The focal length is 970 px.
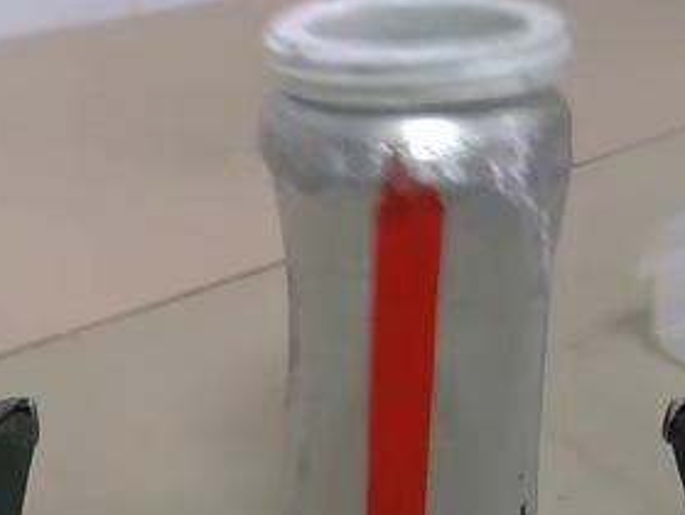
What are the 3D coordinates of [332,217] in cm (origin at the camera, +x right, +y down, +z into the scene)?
(-0.2, -0.6, 14.4)

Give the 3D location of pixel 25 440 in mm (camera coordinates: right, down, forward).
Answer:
(-32, 19, 96)

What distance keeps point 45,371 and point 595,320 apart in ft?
0.510

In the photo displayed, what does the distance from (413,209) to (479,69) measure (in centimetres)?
2.1

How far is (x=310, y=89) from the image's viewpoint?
5.63 inches

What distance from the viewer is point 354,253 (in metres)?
0.144

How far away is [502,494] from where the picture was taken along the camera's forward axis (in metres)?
0.164

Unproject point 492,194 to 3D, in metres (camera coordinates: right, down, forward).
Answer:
(0.021, -0.008, 0.139)

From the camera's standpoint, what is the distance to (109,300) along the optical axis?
0.299m

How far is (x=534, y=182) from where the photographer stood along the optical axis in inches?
5.88

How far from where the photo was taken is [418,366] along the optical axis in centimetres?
14.9

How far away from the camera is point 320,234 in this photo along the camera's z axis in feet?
0.480

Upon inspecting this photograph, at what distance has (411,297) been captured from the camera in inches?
5.68

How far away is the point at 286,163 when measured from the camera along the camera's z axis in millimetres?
148
